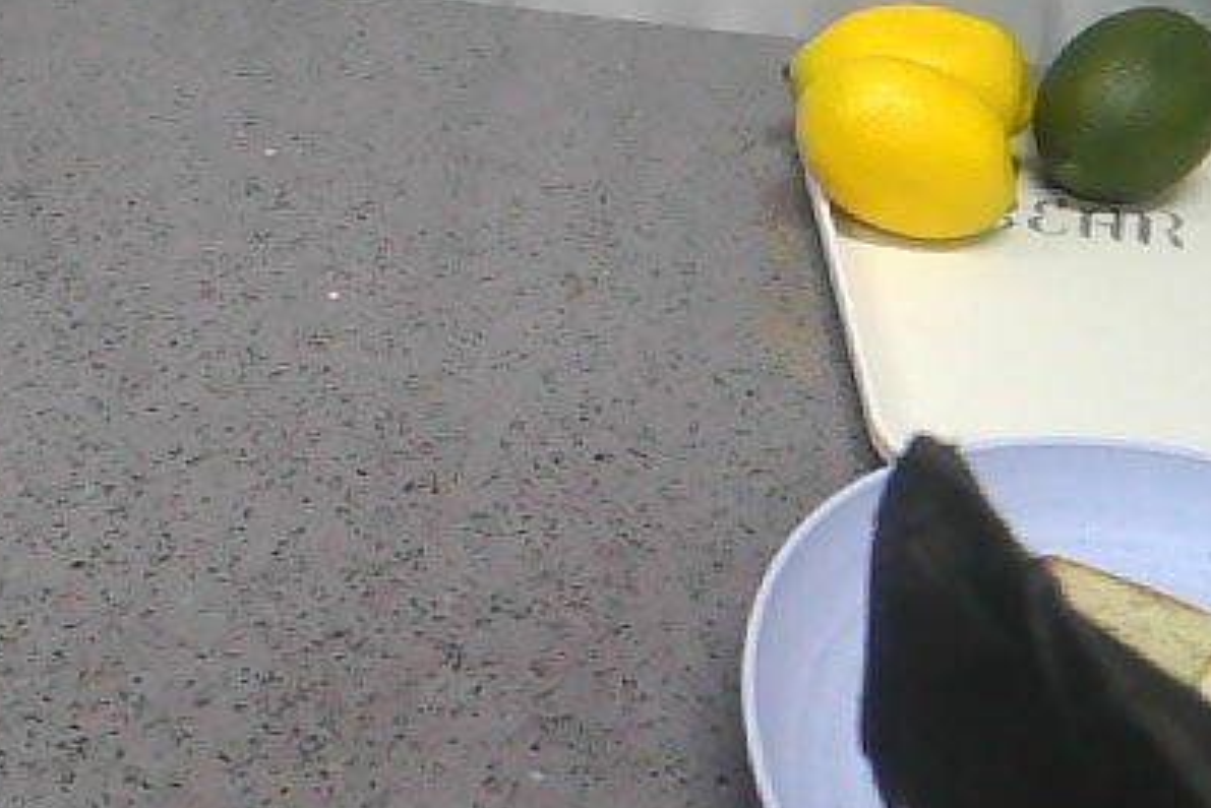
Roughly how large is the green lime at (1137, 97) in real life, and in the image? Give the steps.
True size: about 7.6 cm
Edges: (1071, 190), (1194, 19)
Apparent size = sqrt((1194 - 1071)^2 + (190 - 19)^2) = 211 px
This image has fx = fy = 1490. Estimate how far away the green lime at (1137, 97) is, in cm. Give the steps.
Distance from the camera = focal length * true size / apparent size = 1490 * 7.6 / 211 = 53.7 cm
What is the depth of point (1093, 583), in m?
0.358
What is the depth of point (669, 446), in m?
0.429
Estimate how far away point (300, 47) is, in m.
0.662
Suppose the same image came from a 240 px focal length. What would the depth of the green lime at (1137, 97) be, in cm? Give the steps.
Distance from the camera = focal length * true size / apparent size = 240 * 7.6 / 211 = 8.6 cm
